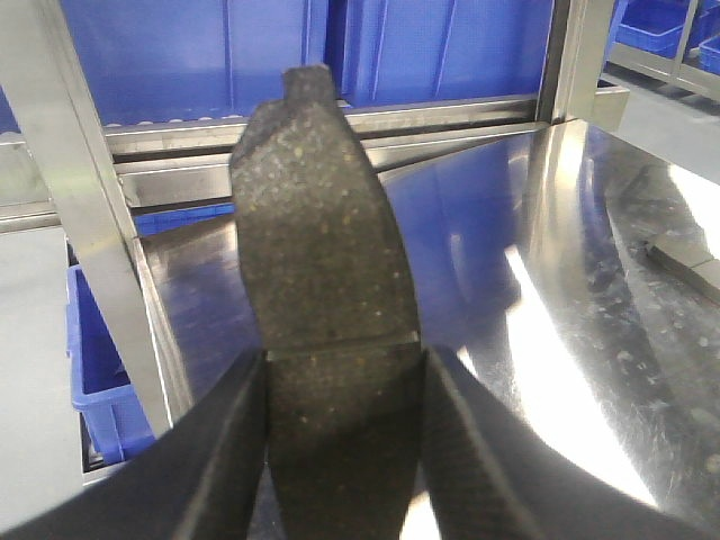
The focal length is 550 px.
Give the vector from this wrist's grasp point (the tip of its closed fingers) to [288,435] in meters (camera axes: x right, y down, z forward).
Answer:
(-0.013, 0.010, -0.003)

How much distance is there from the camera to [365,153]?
115 mm

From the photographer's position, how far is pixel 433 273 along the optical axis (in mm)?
514

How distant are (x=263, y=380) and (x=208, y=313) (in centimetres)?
40.1

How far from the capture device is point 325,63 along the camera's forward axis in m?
0.74

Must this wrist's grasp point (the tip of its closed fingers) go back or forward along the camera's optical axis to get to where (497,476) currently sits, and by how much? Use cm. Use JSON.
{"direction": "back", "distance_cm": 4.9}

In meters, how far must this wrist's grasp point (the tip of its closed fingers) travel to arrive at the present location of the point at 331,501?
0.03

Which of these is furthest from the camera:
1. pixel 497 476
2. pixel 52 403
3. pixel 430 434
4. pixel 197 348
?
pixel 52 403

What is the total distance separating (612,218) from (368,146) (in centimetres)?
28.4

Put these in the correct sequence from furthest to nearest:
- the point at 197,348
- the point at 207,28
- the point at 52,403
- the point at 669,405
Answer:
the point at 52,403, the point at 207,28, the point at 197,348, the point at 669,405

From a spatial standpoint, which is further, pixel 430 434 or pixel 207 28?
pixel 207 28

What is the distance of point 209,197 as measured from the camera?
61.8 centimetres

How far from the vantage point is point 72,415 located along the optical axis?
3.863 feet

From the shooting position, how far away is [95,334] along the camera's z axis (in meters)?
0.94

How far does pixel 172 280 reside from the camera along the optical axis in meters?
0.53

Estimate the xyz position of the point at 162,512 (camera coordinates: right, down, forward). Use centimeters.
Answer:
(-2.0, 2.9, 6.2)

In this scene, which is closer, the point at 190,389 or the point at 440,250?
the point at 190,389

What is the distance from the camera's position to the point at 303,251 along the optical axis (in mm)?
114

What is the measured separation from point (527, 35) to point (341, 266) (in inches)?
30.47

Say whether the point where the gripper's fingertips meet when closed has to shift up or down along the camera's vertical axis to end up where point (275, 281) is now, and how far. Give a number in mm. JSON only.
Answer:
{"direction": "up", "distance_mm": 23}

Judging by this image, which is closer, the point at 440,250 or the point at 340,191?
the point at 340,191

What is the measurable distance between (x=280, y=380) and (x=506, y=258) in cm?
44.6

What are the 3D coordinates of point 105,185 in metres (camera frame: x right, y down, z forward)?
(-0.238, -0.060, 0.550)

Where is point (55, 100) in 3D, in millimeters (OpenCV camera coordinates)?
(-254, -127, 488)

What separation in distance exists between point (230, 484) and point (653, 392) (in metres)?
0.40

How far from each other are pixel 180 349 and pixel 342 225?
383mm

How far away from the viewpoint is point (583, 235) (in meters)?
0.55
